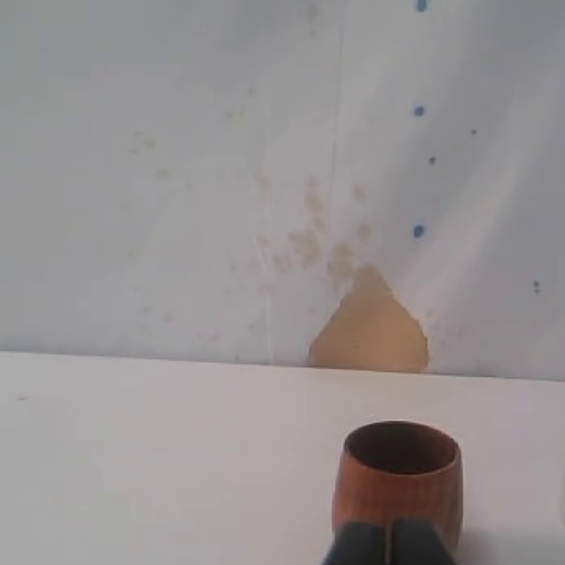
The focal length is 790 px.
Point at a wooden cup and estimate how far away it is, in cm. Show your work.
Location: (405, 454)
Edges: (339, 472), (462, 490)
Span in the image = sqrt((462 - 339)^2 + (490 - 472)^2) = 124 px
Real span ≈ 6.9 cm
Depth = focal length * real span / span in the image = 790 * 6.9 / 124 = 44.0 cm
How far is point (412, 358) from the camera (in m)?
0.760
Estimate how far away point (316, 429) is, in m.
0.637
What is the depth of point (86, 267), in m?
0.725
